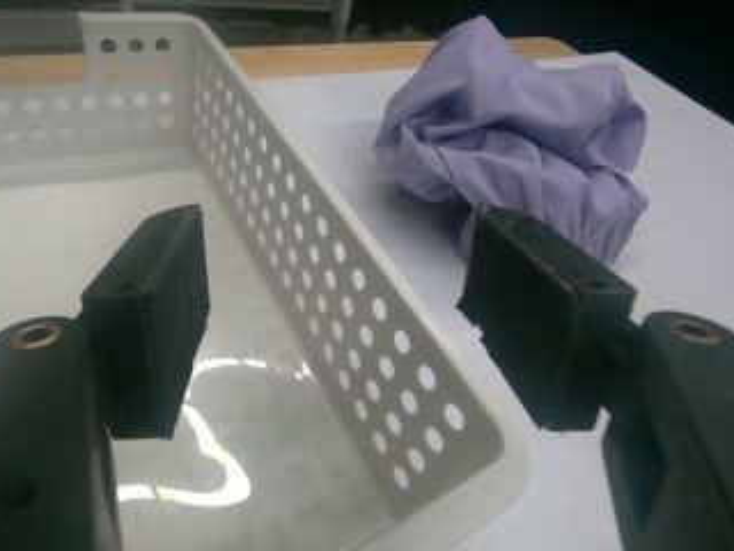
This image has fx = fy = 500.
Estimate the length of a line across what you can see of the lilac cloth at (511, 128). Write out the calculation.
Actual span ≈ 16.0 cm
Endpoints: (401, 89), (627, 171)
Apparent span = √((627 − 401)² + (171 − 89)²) = 240 px
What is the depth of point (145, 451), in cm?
19.9
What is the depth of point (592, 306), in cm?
7.5
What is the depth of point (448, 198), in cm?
29.8
